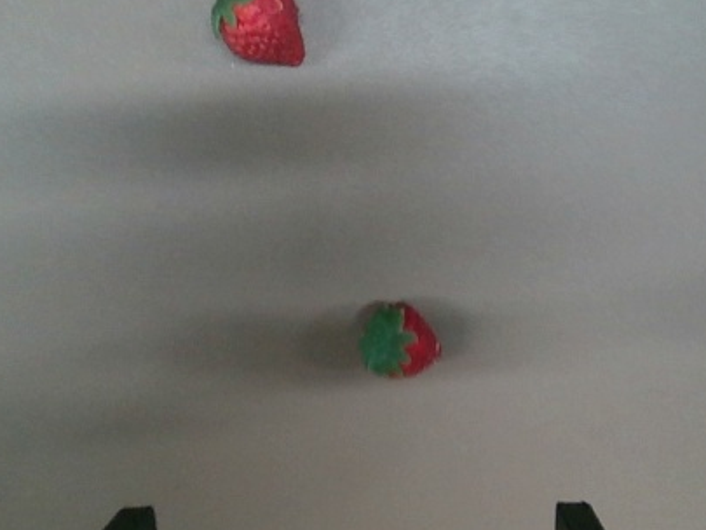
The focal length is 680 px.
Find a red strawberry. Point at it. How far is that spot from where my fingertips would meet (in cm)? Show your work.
Where the fingertips would meet: at (357, 515), depth: about 16.4 cm
Red strawberry: at (255, 23), depth: about 24.0 cm
Forward = object depth - fingertip depth = 24.0 - 16.4 = 7.6 cm
Right of the fingertips: about -4.1 cm
Down from the fingertips: about -14.7 cm
Straight-line distance = sqrt(forward^2 + right^2 + down^2) = sqrt(7.6^2 + (-4.1)^2 + (-14.7)^2) = 17.0 cm
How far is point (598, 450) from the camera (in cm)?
31.7
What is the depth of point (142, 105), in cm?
27.2
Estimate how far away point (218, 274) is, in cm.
29.3
